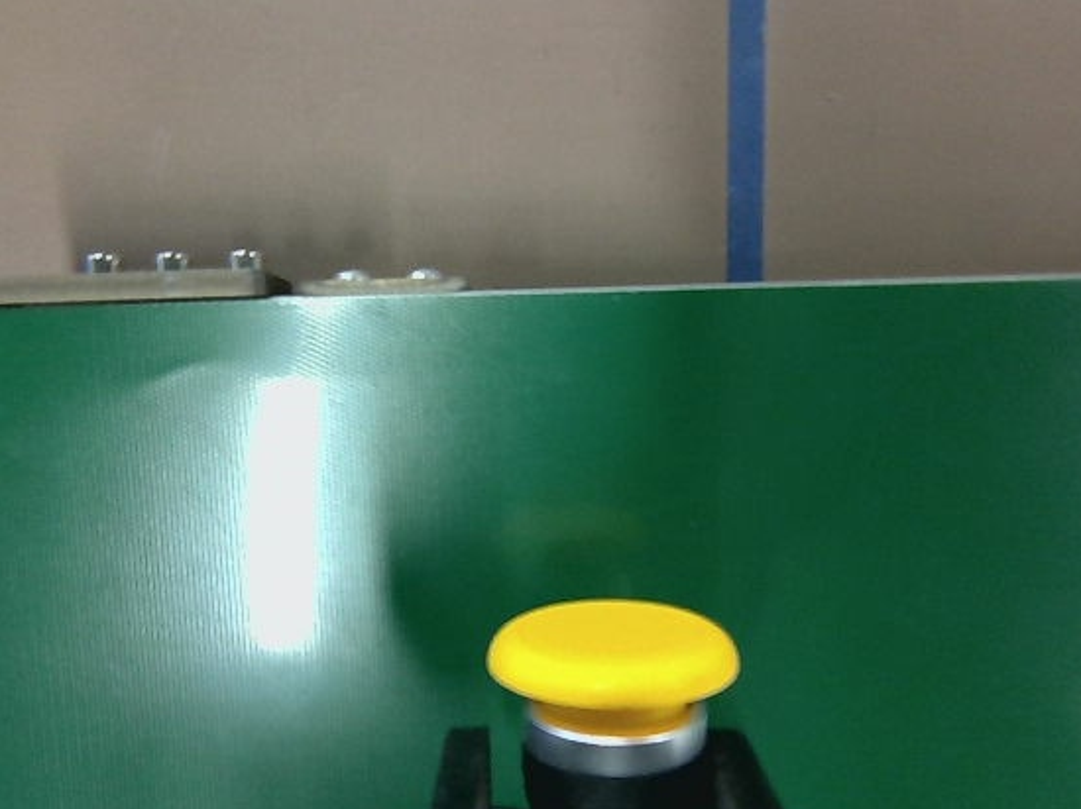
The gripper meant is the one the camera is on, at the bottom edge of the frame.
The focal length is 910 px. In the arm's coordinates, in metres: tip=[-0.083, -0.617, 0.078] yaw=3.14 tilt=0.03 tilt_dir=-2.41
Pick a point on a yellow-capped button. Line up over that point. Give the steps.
Yellow-capped button: pixel (604, 666)
Going straight down, the gripper lands at: (608, 780)
Error right in the picture: about -0.002 m
Error up in the picture: about 0.026 m
Picture right, in the arm's axes = (cos(yaw), sin(yaw)) = (cos(3.14), sin(3.14)) = (-1.000, 0.002)
Picture up, in the arm's axes = (-sin(yaw), cos(yaw)) = (-0.002, -1.000)
Move = error right * picture right + error up * picture up = -0.002 * (-1.000, 0.002) + 0.026 * (-0.002, -1.000) = (0.002, -0.026) m
Goal = tip + move = (-0.083, -0.617) + (0.002, -0.026) = (-0.081, -0.643) m
Distance to move = sqrt(0.002^2 + (-0.026)^2) = 0.026 m
Already lined up (within 0.02 m)? 0.026 >= 0.02, so no
